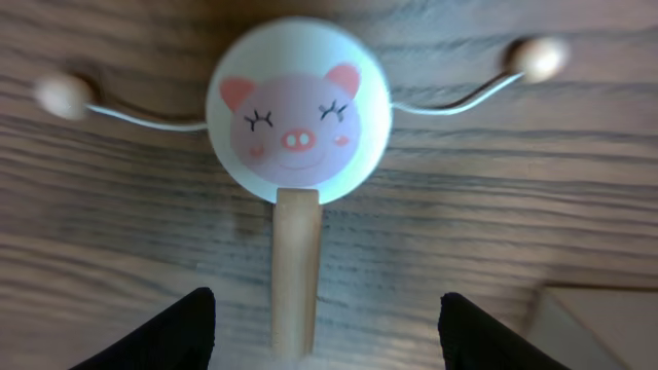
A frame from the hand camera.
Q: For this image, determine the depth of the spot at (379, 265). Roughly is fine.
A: approximately 5 in
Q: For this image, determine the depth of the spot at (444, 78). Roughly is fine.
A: approximately 4 in
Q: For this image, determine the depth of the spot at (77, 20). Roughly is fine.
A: approximately 3 in
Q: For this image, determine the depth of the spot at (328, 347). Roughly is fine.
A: approximately 5 in
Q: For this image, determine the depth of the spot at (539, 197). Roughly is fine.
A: approximately 4 in
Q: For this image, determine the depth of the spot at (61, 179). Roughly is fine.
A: approximately 4 in
